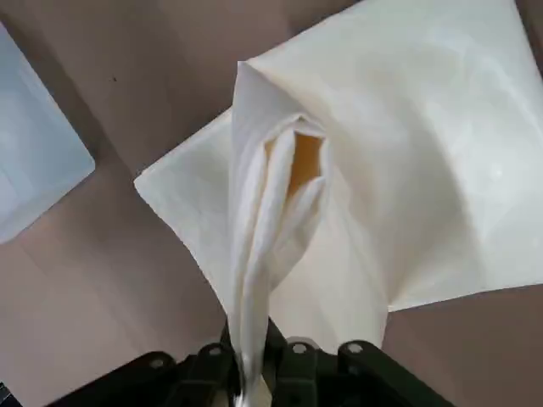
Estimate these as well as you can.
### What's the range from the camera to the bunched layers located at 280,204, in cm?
10.2 cm.

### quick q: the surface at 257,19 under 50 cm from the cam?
Yep.

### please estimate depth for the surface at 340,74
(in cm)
25.0 cm.

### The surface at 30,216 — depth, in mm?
459 mm.

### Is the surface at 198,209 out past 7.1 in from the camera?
Yep.

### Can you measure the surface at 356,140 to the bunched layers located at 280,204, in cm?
18.3 cm.

